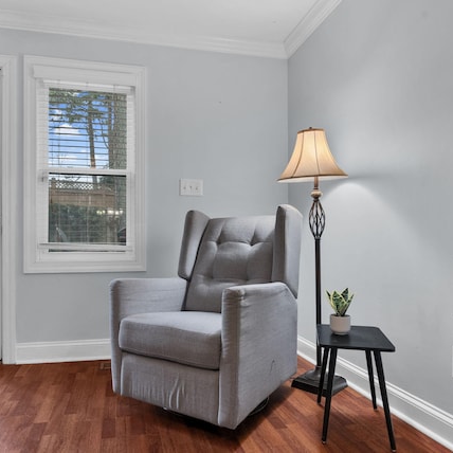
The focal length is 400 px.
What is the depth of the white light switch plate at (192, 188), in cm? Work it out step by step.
Opposite edges: (179, 187), (203, 187)
Physical span ≈ 17.0 cm
Apparent span = 203 − 179 = 24 px
Distance from the camera = focal length × physical span ÷ apparent span = 400 × 17.0 ÷ 24 = 283.3 cm
